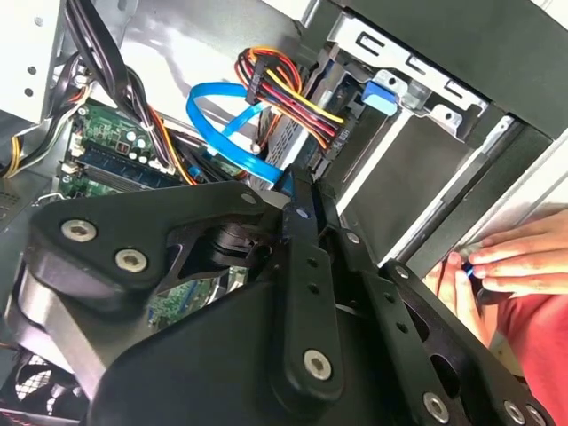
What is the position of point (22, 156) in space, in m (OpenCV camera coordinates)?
(-0.233, -0.049, 0.313)

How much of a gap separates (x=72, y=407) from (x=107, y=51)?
31.2cm

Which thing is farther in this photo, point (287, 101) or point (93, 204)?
point (287, 101)

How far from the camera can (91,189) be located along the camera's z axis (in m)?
0.339

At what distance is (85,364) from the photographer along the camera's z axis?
0.063 metres

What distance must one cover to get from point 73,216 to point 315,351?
0.181ft

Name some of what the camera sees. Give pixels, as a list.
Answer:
- blue data cable (202,126)

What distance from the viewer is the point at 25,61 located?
0.471 ft

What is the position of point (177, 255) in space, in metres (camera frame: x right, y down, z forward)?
(-0.028, 0.012, 0.094)

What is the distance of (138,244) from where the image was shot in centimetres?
7.3

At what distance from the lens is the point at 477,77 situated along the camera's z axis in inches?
5.87

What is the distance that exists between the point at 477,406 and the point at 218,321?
0.209ft

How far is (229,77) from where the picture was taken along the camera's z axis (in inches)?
12.14

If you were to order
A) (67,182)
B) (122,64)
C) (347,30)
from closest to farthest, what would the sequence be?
1. (347,30)
2. (122,64)
3. (67,182)

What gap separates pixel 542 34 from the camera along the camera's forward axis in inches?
5.58

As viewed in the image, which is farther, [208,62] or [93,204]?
[208,62]

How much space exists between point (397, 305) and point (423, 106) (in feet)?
0.384

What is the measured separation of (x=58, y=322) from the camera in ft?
0.214
